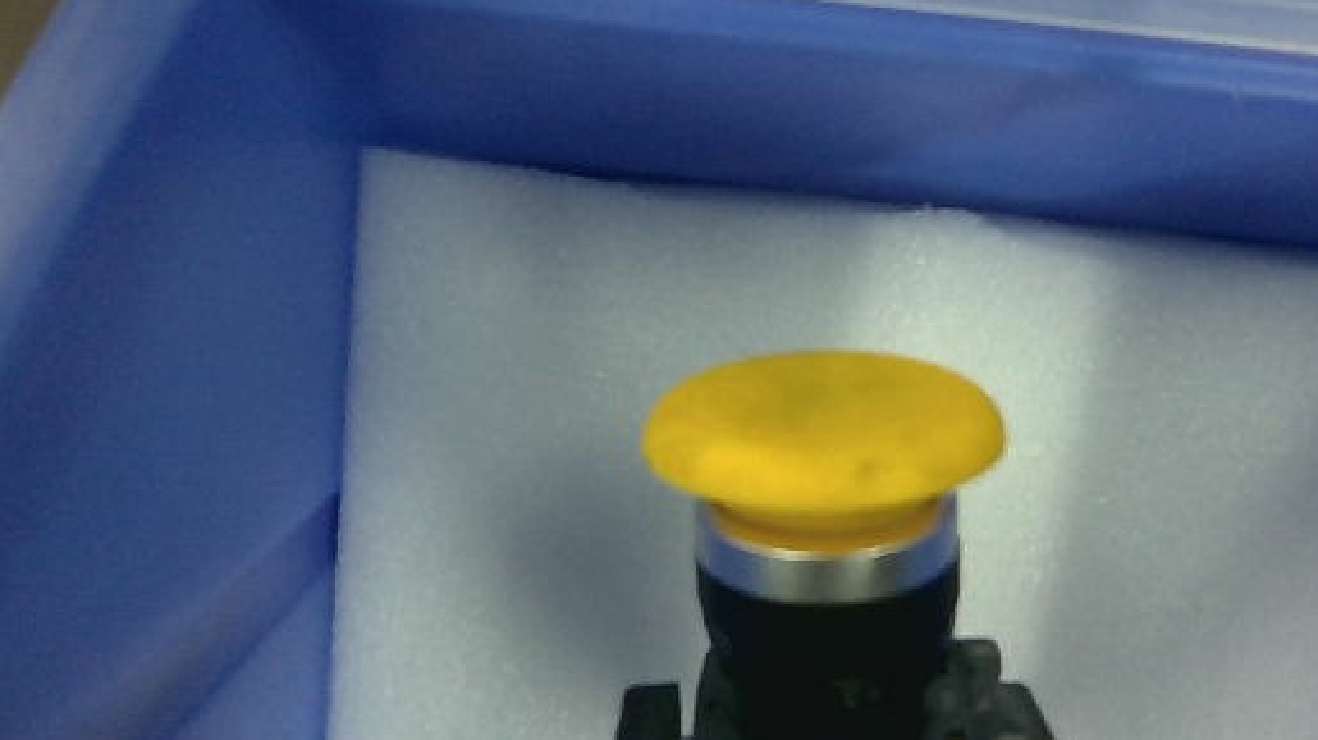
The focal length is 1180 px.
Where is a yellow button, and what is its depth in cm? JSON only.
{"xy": [815, 441], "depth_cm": 13.5}
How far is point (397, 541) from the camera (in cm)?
18.6
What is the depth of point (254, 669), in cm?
16.2
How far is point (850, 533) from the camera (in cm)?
13.3
